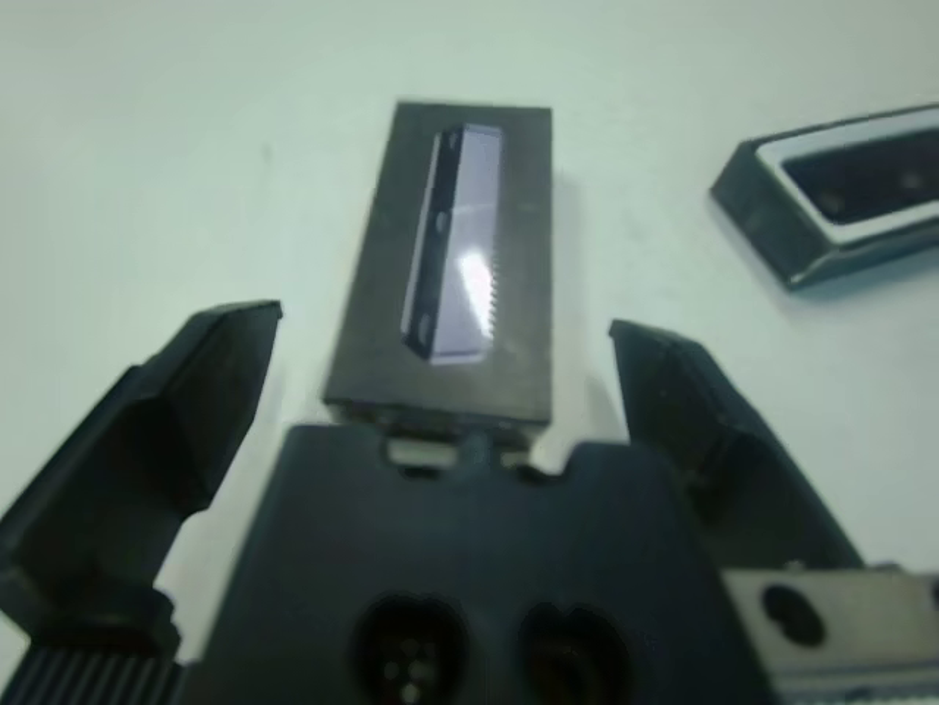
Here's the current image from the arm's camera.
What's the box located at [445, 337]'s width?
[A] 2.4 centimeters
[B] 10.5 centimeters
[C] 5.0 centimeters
[C] 5.0 centimeters
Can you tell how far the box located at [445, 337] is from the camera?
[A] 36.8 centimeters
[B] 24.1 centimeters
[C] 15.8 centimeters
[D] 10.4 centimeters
[D] 10.4 centimeters
